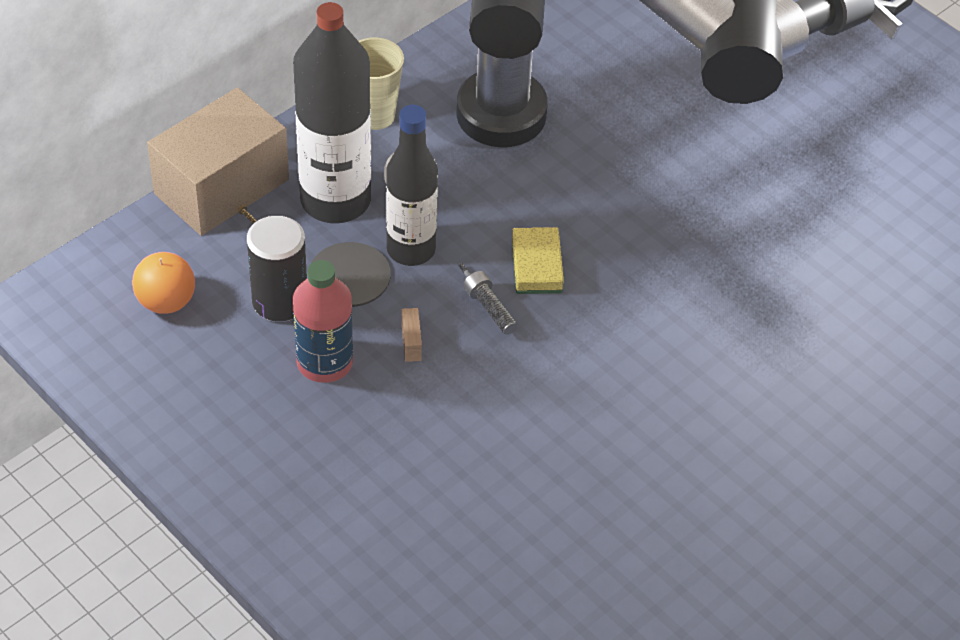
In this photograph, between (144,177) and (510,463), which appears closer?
(510,463)

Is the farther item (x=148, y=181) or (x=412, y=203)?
(x=148, y=181)

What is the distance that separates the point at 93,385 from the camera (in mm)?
2358

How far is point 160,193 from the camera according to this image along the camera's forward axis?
2526 millimetres

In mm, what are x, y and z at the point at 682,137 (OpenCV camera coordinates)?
(259, -234, 2634)

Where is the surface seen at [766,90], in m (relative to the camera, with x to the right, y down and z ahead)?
(0.311, -0.249, 2.231)

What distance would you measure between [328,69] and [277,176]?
9.76 inches

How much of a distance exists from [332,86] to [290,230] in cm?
17.1

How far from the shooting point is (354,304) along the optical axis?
8.005ft

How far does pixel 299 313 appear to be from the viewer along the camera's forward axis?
2289 millimetres

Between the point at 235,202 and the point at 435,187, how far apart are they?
0.884ft

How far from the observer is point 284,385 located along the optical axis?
2.37 metres

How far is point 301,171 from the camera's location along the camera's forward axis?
8.150 feet

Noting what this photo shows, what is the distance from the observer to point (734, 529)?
89.22 inches

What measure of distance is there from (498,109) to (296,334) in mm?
445

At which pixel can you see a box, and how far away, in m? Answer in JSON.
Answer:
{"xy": [218, 160], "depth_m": 2.454}

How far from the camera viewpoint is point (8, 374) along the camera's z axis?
3178mm

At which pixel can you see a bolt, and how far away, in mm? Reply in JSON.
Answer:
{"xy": [489, 300], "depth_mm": 2426}

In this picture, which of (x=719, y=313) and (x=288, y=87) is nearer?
(x=719, y=313)
